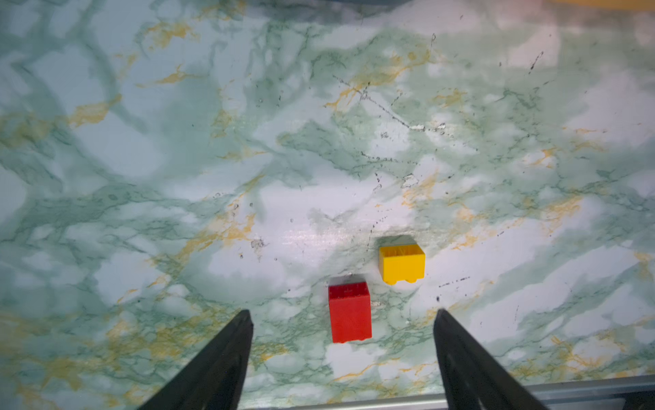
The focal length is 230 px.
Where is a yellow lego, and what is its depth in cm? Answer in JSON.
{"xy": [401, 263], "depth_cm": 17.0}
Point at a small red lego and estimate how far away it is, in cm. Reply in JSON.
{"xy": [349, 298], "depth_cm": 17.3}
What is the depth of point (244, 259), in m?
0.17
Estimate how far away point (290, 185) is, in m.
0.16
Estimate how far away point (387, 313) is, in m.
0.20
